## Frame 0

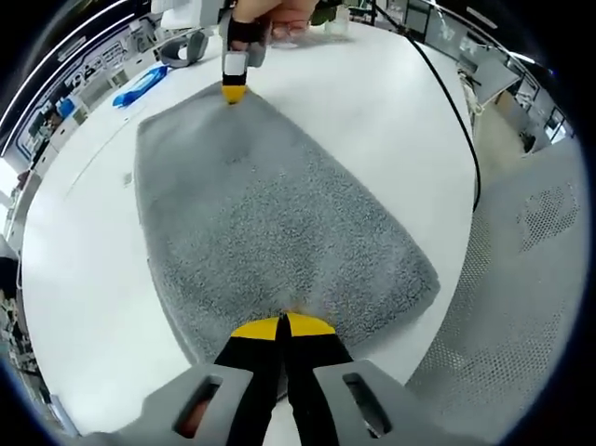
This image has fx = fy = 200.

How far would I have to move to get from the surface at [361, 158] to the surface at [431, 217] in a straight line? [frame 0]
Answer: The direct distance between the surface at [361, 158] and the surface at [431, 217] works out to 8.9 cm.
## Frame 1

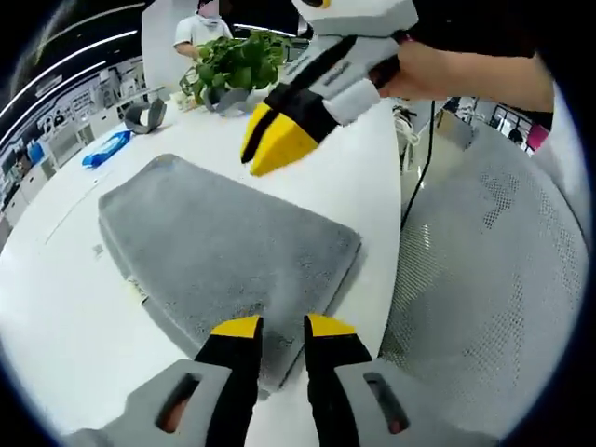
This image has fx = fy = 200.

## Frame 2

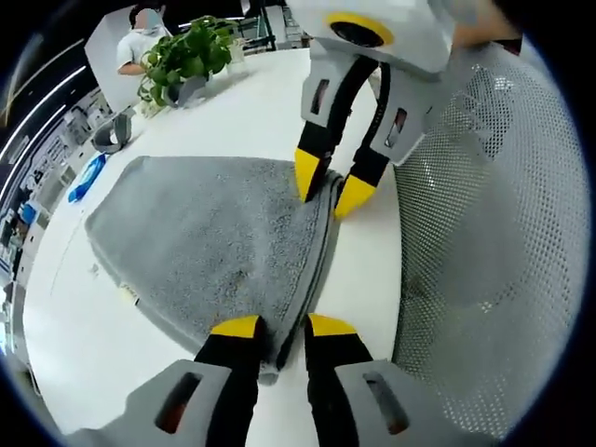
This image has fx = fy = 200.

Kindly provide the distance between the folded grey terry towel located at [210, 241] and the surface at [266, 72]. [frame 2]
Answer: The vector from the folded grey terry towel located at [210, 241] to the surface at [266, 72] has a length of 68.7 cm.
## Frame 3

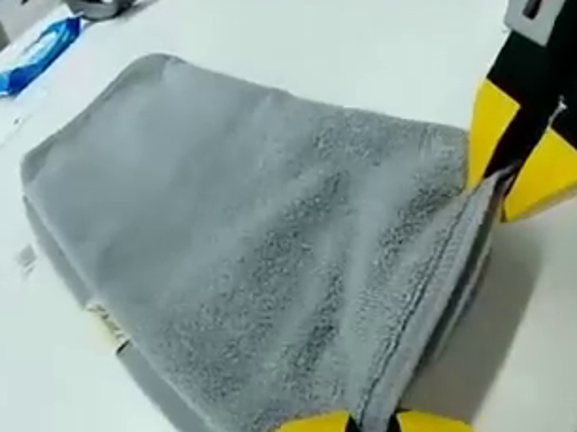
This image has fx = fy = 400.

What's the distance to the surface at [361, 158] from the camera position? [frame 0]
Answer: The distance between the lens and the surface at [361, 158] is 17.6 cm.
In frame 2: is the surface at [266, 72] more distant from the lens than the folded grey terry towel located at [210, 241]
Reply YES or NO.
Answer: YES
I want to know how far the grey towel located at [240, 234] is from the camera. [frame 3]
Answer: As far as I can tell, the grey towel located at [240, 234] is 19.0 cm from the camera.
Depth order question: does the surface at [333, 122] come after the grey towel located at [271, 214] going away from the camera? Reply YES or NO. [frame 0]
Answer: YES
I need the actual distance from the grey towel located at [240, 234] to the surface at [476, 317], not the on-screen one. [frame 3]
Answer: The direct distance between the grey towel located at [240, 234] and the surface at [476, 317] works out to 11.5 cm.
